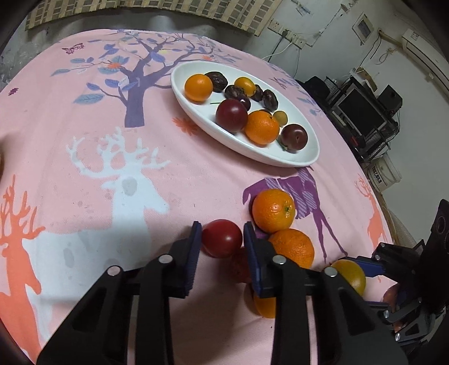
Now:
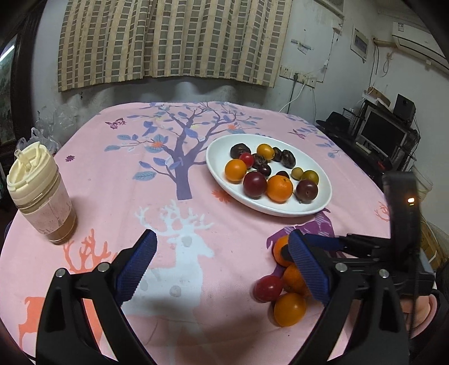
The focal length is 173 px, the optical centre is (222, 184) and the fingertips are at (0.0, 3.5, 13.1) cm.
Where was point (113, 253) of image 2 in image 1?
[32, 209]
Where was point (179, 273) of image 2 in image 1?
[116, 239]
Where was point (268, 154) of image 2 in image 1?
[248, 89]
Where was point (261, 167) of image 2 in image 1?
[239, 99]
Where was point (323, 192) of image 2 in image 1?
[310, 145]
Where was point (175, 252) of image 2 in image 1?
[112, 204]
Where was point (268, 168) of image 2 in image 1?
[248, 103]
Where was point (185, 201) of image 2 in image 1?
[135, 129]
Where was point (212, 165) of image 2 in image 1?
[177, 86]
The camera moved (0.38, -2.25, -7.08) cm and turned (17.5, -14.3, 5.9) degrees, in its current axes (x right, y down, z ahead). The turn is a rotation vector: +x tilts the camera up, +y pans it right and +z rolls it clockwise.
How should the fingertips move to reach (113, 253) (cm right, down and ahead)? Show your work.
Same point in image 1: (32, 209)
Lens distortion: too large to triangulate
Estimated depth ≈ 16.7 cm
Right of the camera ≈ -13.2 cm
Down from the camera ≈ 8.4 cm
Offset = (right, down, depth) - fingertips = (-13.2, 8.4, 16.7) - (0.0, 3.5, 13.1) = (-13.2, 4.9, 3.6) cm
Would closing now pinch that exact spot? no
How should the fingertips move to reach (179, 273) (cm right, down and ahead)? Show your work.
Same point in image 1: (116, 239)
Lens distortion: too large to triangulate
Estimated depth ≈ 17.1 cm
Right of the camera ≈ -4.8 cm
Down from the camera ≈ 10.0 cm
Offset = (right, down, depth) - fingertips = (-4.8, 10.0, 17.1) - (0.0, 3.5, 13.1) = (-4.8, 6.5, 4.0) cm
Would closing now pinch that exact spot? no
